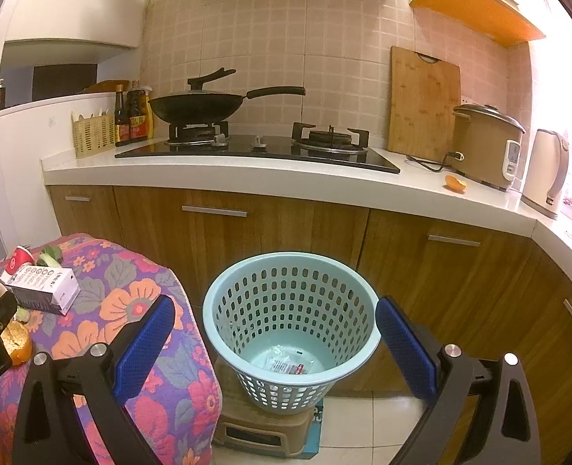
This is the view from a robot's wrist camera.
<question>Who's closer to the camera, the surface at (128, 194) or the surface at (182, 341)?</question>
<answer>the surface at (182, 341)</answer>
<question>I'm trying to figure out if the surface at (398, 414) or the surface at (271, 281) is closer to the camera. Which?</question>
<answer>the surface at (271, 281)</answer>
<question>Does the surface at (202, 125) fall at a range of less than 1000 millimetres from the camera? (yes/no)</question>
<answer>yes</answer>
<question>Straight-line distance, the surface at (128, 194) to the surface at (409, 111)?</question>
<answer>965 millimetres</answer>
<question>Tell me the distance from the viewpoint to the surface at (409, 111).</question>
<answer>762 millimetres</answer>
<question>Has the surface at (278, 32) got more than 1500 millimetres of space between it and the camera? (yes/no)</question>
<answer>no</answer>
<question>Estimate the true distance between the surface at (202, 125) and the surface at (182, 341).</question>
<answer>683 millimetres</answer>
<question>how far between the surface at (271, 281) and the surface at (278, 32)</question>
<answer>938 millimetres</answer>
